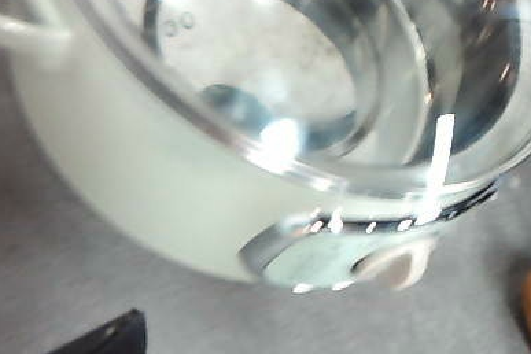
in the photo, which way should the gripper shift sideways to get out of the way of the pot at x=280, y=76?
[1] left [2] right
2
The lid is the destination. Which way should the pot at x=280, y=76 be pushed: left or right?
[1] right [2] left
1
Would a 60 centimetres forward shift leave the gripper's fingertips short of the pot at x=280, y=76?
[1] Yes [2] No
2
